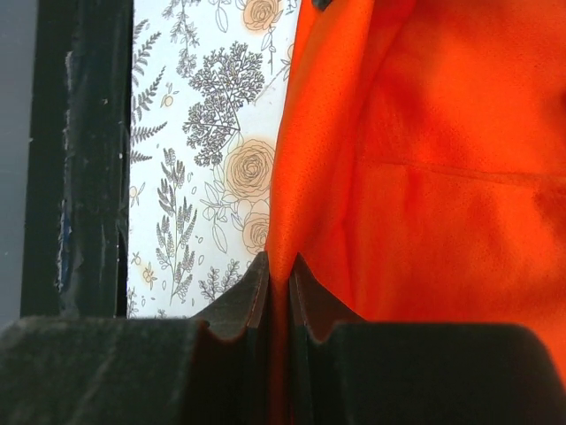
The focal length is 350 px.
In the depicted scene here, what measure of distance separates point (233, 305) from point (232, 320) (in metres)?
0.011

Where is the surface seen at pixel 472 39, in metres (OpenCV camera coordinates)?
(0.093, -0.086, 0.168)

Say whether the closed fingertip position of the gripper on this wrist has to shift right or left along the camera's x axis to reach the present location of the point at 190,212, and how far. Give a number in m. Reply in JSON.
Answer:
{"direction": "left", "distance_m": 0.062}

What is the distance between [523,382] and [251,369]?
0.139 feet

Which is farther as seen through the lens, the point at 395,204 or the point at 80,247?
the point at 80,247

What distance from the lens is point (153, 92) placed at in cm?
26.0

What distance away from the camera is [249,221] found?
0.220 m

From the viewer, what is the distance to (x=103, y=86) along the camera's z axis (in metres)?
0.284

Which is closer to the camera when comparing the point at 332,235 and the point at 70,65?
the point at 332,235

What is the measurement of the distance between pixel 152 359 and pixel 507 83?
0.625ft

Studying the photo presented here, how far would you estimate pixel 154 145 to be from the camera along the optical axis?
0.257 m

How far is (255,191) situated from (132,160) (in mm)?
112

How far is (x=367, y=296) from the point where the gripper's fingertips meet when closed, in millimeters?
54

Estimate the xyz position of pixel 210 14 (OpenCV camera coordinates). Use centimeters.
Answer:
(-5.1, -14.2, 24.3)

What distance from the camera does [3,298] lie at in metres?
0.325

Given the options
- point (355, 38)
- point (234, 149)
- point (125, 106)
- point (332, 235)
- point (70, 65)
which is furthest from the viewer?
point (70, 65)

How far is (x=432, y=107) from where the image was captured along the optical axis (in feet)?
0.564

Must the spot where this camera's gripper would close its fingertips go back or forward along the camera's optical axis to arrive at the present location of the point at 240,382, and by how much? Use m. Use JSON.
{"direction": "back", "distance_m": 0.093}

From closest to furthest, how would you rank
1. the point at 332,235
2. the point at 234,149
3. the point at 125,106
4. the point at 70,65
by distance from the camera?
the point at 332,235
the point at 234,149
the point at 125,106
the point at 70,65

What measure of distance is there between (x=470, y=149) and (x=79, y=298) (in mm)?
298

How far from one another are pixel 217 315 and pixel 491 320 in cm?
13.3

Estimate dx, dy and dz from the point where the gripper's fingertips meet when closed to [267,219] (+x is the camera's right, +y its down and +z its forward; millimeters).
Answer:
(-8, -17, 65)

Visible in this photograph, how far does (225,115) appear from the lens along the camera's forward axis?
23.2cm

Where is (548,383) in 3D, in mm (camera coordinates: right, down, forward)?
(23, 15, 30)

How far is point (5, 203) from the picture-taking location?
33.2 centimetres

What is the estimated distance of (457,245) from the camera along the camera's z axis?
0.162 meters

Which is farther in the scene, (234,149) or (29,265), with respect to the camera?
(29,265)
